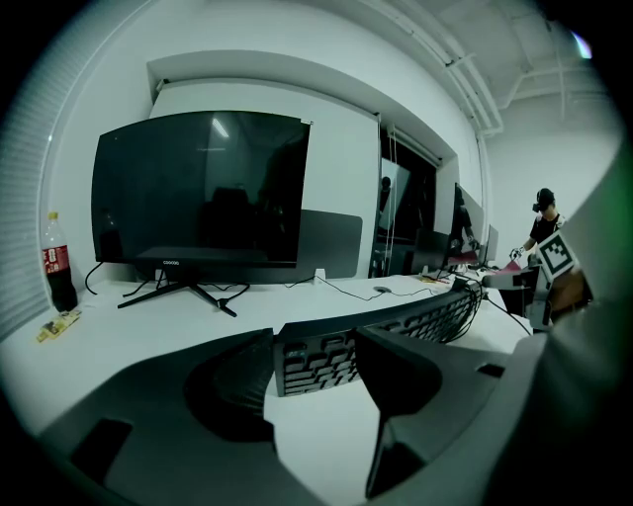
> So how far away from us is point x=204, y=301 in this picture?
322 mm
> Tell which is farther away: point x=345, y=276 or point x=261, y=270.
point x=345, y=276
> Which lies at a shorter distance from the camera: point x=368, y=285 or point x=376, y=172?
point x=368, y=285
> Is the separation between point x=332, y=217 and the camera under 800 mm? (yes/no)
yes
